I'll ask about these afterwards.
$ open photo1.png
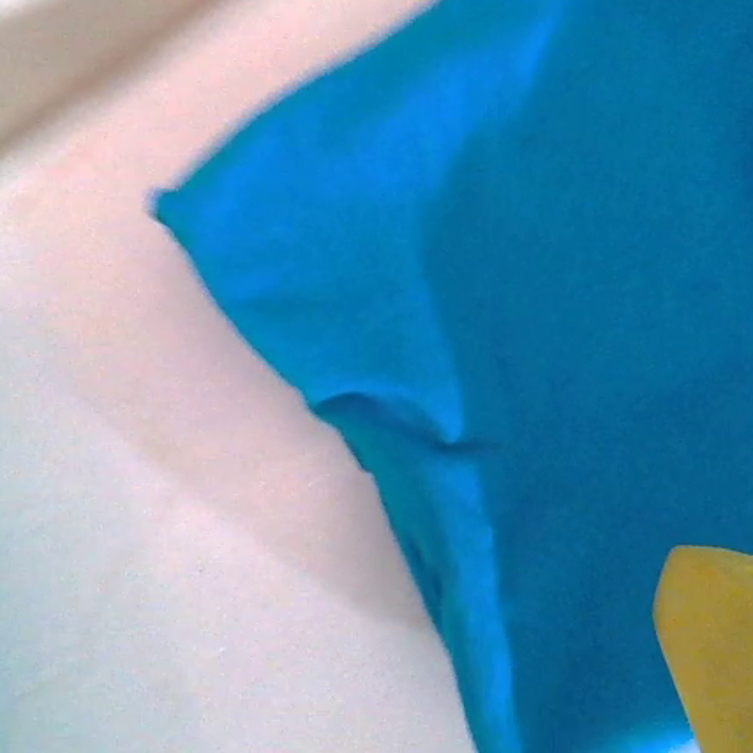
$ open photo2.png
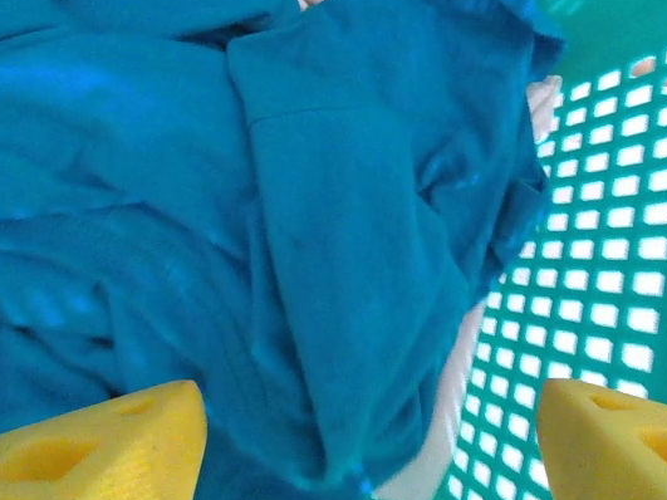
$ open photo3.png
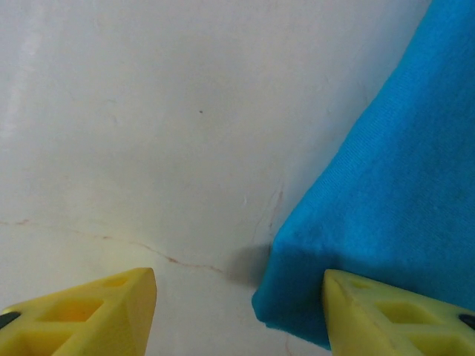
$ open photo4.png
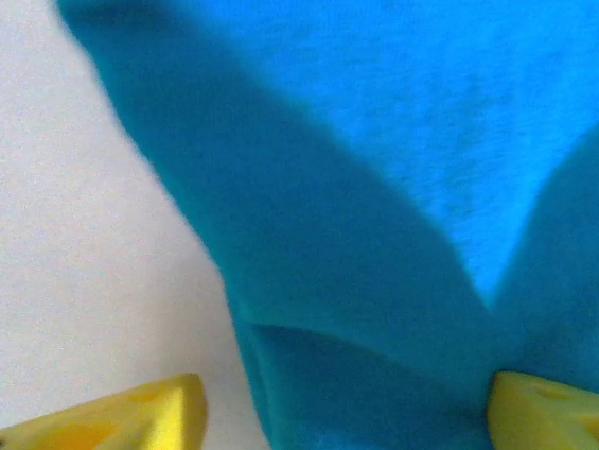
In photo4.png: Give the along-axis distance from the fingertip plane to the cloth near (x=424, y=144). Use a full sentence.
Counting only the direction the gripper points, the cloth near (x=424, y=144) is ahead of the jaw tips by 1.4 cm.

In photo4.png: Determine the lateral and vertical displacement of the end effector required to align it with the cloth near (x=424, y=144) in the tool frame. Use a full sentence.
For the TCP to aim directly at the cloth near (x=424, y=144), the required in-plane correction is 1.5 cm to the right and 5.3 cm up.

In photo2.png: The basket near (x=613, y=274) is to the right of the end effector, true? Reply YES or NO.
YES

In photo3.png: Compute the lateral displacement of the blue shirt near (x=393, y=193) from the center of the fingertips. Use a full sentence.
The side-to-side move that centers the gripper on the blue shirt near (x=393, y=193) is 4.9 cm to the right.

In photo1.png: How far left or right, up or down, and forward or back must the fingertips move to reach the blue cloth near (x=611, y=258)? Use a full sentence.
The end effector reaches the blue cloth near (x=611, y=258) with its fingertips after moving 8.8 cm to the right, 0.4 cm up and 11.9 cm forward.

